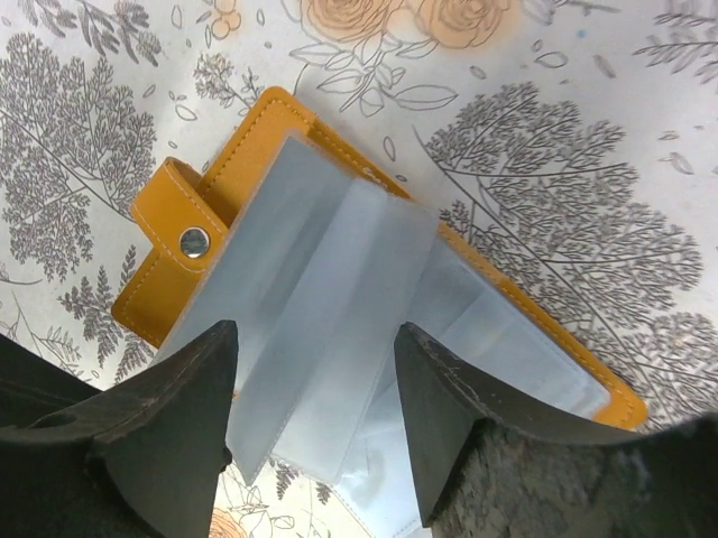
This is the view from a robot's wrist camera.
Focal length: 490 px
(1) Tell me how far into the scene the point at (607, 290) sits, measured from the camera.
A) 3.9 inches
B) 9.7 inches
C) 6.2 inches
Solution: C) 6.2 inches
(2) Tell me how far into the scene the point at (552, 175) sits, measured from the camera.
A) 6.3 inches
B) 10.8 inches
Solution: A) 6.3 inches
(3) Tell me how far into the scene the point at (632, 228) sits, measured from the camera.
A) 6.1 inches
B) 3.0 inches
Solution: A) 6.1 inches
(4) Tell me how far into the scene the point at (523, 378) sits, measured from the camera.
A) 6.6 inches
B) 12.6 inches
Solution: A) 6.6 inches
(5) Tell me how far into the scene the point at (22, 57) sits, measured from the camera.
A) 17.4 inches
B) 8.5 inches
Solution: B) 8.5 inches
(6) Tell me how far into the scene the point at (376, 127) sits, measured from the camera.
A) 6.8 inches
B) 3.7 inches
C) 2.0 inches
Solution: A) 6.8 inches
